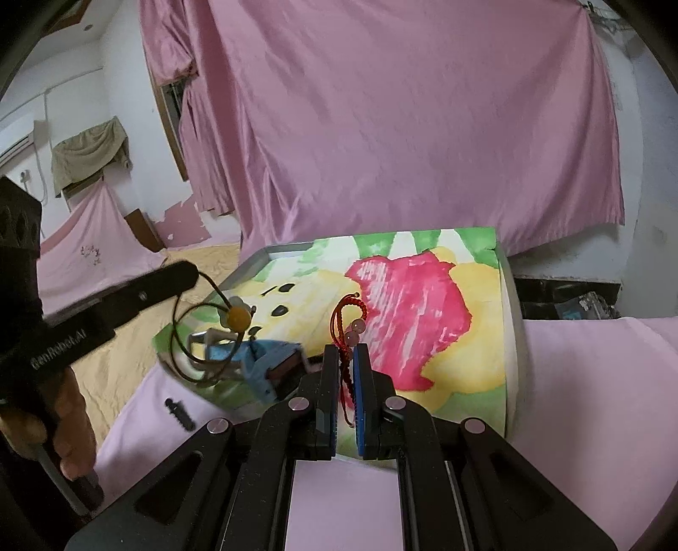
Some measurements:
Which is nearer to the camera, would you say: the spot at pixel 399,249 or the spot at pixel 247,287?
The spot at pixel 399,249.
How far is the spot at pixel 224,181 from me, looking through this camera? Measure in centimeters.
~128.2 cm.
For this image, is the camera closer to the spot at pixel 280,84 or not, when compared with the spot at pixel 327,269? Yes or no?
No.
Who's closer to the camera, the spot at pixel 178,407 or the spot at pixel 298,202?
The spot at pixel 178,407.
